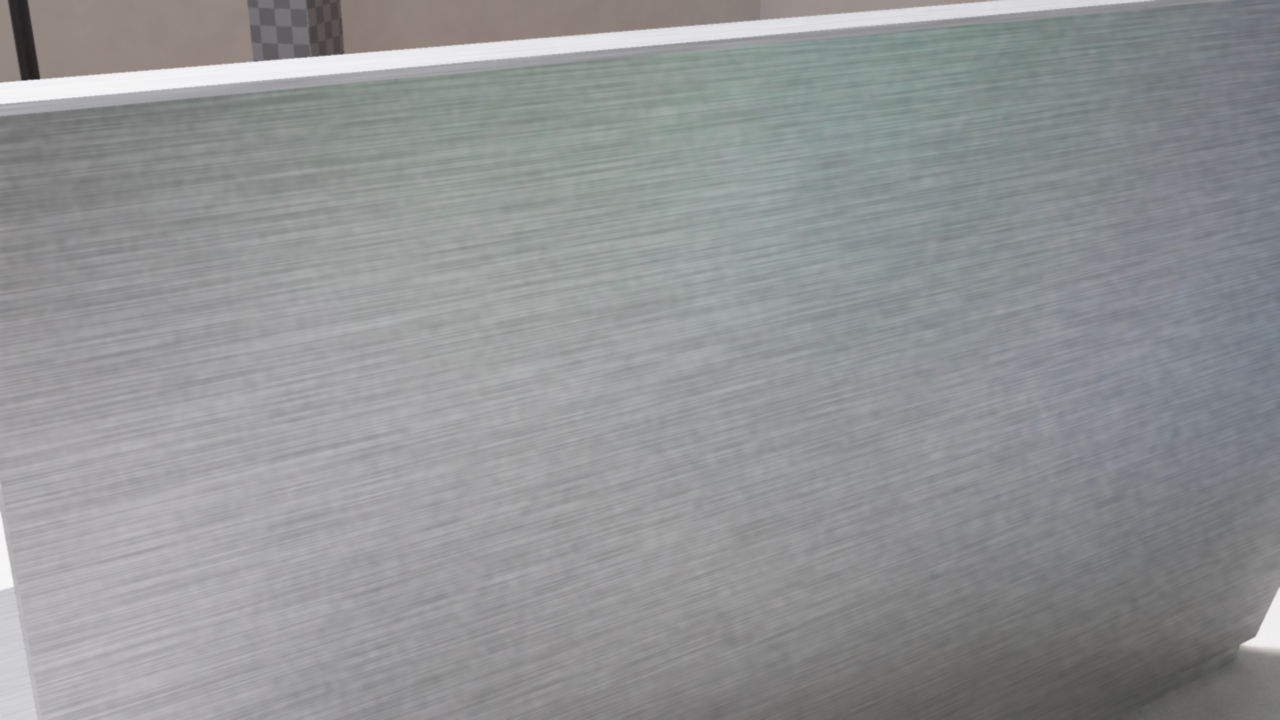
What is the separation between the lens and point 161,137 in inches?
5.87

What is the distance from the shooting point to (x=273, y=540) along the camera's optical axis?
0.19m

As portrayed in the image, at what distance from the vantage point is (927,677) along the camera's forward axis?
31.2cm

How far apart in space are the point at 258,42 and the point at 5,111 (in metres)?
1.85

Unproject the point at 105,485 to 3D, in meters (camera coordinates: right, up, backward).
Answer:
(-0.068, -0.016, -0.168)

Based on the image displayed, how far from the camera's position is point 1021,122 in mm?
228

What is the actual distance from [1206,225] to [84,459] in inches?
8.79

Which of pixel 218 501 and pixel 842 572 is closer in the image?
pixel 218 501

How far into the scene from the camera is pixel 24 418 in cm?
15.7

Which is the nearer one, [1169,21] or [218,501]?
[218,501]

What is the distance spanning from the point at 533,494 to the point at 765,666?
8.6 centimetres

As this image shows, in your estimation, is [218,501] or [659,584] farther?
[659,584]

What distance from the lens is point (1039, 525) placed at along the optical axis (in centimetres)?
30.4

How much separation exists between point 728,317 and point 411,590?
0.218 ft

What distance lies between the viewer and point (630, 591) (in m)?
0.24

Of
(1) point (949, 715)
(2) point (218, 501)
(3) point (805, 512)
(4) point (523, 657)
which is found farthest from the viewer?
(1) point (949, 715)

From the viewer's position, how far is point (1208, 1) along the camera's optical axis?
239mm

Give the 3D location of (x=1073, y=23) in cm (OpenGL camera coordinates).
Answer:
(7.3, 5.7, -22.2)

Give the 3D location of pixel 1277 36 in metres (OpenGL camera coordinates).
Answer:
(0.124, 0.063, -0.256)

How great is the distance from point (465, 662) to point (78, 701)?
0.06 m

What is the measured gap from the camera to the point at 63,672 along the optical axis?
0.587ft

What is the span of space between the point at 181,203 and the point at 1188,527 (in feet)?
0.93

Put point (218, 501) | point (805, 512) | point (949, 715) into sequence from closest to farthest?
1. point (218, 501)
2. point (805, 512)
3. point (949, 715)
